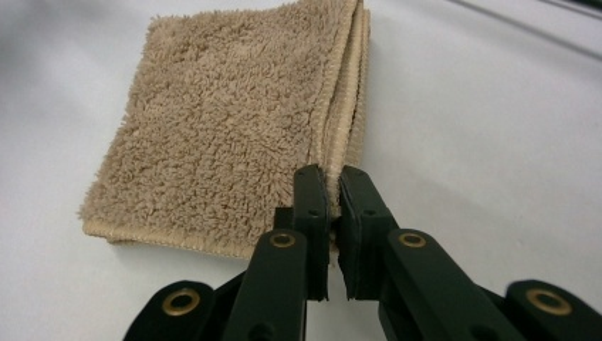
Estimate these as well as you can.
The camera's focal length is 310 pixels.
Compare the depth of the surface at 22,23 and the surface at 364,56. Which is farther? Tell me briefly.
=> Probably the surface at 22,23.
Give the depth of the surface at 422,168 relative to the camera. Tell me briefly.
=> That's 13.2 centimeters.
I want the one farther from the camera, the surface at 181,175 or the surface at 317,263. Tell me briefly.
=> The farther one is the surface at 181,175.
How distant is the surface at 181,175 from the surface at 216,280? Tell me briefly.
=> Roughly 4.5 centimeters.
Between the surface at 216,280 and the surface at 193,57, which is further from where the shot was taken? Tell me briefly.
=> The surface at 193,57 is the more distant one.
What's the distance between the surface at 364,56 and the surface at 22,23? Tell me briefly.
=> About 28.1 centimeters, straight-line.
